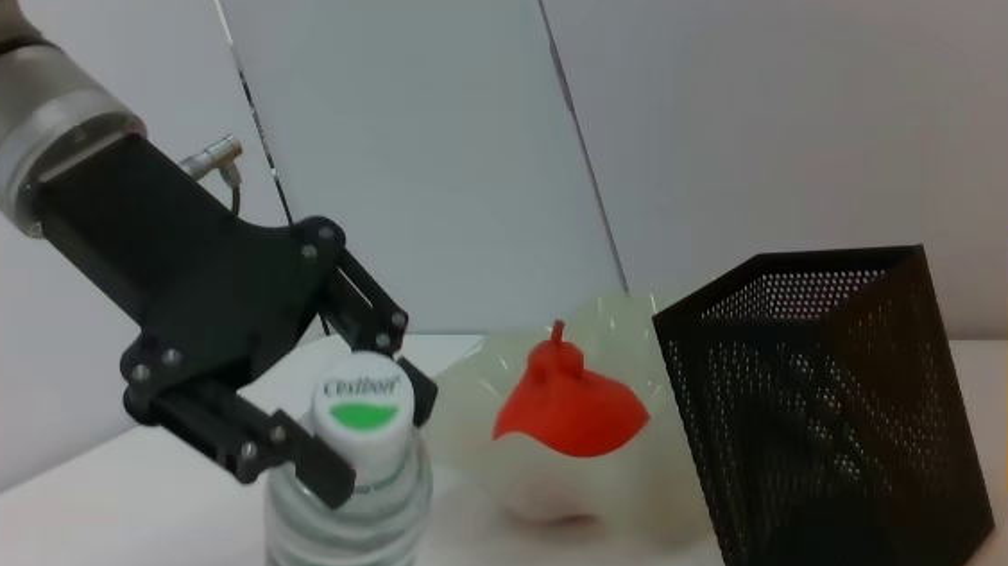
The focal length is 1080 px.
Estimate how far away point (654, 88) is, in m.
0.682
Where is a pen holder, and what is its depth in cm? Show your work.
Location: (813, 378)
Opposite edges: (695, 459), (958, 390)
Span in the image = sqrt((958 - 695)**2 + (459 - 390)**2) = 272 px
Real span ~ 9.6 cm
Depth = focal length * real span / span in the image = 1080 * 9.6 / 272 = 38.1 cm
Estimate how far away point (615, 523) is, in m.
0.486
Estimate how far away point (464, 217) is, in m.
0.856
